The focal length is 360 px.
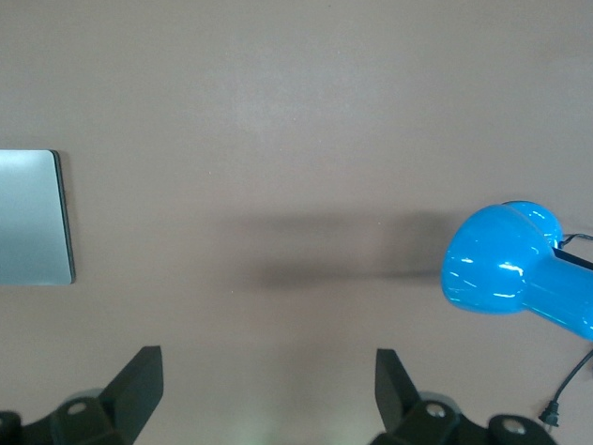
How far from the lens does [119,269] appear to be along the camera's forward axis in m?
0.576

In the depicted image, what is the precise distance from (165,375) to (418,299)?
44.2 cm

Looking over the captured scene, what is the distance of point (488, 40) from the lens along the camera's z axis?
501 mm

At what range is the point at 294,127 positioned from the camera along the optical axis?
528 millimetres

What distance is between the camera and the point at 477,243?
33.4 cm

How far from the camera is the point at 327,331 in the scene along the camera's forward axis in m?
0.594

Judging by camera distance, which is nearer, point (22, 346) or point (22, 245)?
point (22, 245)

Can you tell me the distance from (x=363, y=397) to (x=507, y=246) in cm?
41.3

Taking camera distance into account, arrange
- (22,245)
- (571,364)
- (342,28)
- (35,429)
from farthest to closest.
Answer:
1. (571,364)
2. (22,245)
3. (342,28)
4. (35,429)

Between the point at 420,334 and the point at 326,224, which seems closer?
the point at 326,224

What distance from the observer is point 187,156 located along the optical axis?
1.766 ft

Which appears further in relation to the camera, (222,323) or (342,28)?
(222,323)

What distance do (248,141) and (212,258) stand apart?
0.622 ft

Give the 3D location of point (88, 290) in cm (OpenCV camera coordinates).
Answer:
(-33.7, 11.0, 58.4)

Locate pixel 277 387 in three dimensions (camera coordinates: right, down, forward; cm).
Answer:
(-3.3, 28.2, 61.6)

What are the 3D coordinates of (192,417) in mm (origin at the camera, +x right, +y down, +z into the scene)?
(-182, 342, 631)

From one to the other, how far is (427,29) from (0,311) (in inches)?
31.18

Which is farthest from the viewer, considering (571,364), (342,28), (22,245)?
(571,364)

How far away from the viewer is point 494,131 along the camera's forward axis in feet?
1.725

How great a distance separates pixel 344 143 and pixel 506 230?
26.4 cm

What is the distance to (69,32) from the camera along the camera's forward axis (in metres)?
0.506

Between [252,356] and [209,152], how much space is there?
33.8cm

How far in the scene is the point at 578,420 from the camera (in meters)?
0.621
